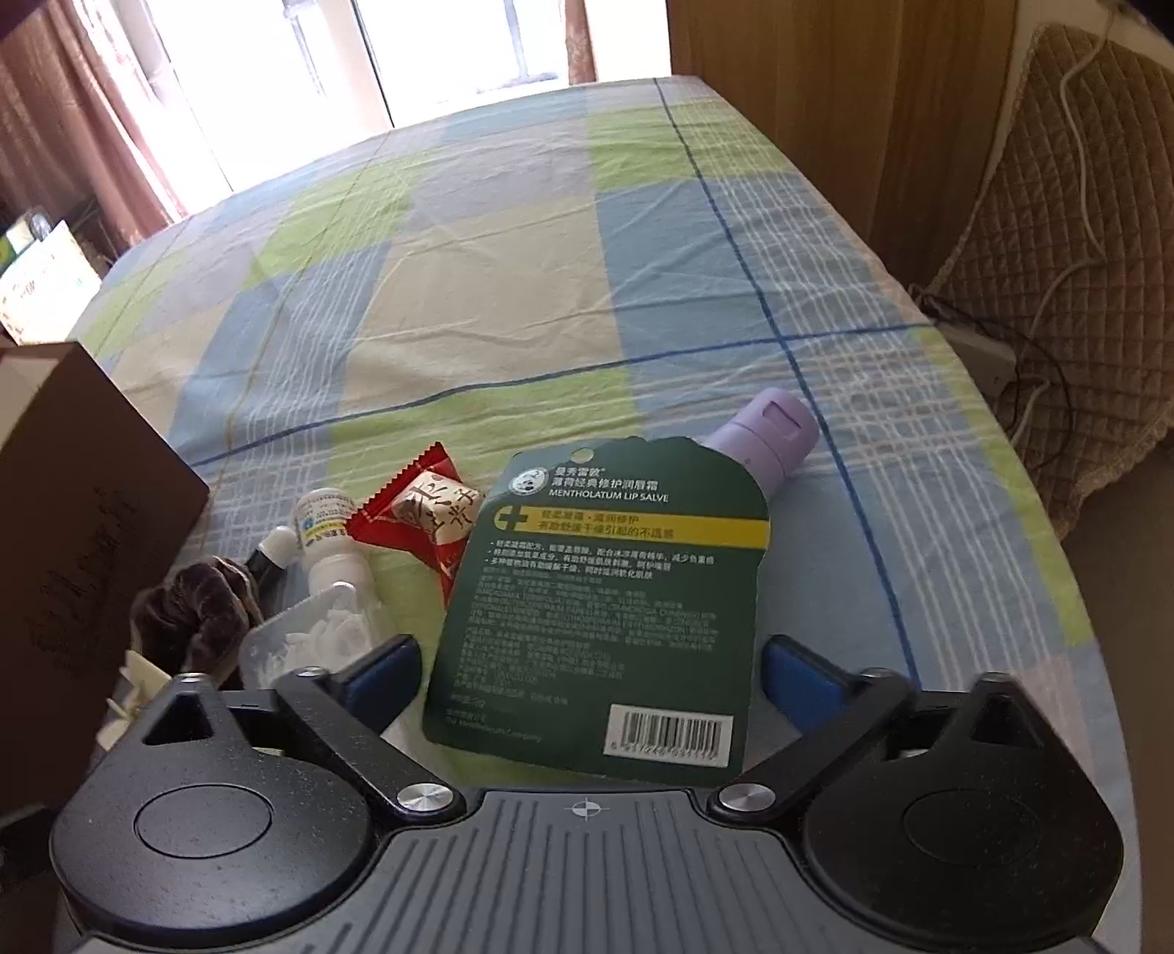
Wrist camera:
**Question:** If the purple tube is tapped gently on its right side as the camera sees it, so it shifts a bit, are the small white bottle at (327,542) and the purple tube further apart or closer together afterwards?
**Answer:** Closer together.

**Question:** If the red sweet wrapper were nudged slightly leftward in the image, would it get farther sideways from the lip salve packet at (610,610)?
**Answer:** Yes.

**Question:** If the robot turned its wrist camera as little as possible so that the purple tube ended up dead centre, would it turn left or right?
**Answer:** Right.

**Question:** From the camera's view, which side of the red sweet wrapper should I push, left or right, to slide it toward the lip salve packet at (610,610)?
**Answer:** Left.

